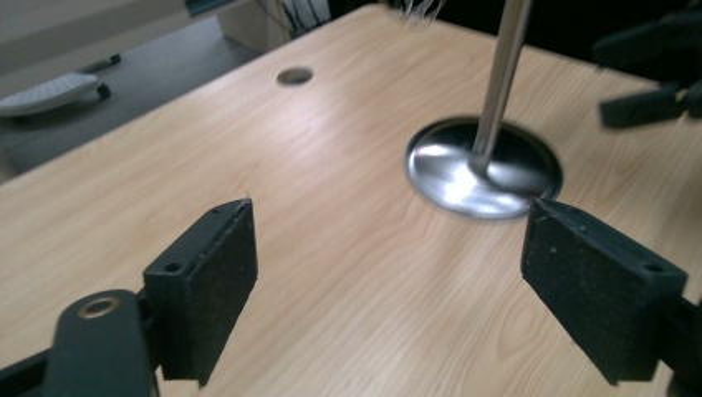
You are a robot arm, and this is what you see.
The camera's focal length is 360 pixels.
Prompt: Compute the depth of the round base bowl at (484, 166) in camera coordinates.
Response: 332 mm

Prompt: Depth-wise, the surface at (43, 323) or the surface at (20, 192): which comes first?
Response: the surface at (43, 323)

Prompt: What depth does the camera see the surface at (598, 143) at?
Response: 354 mm

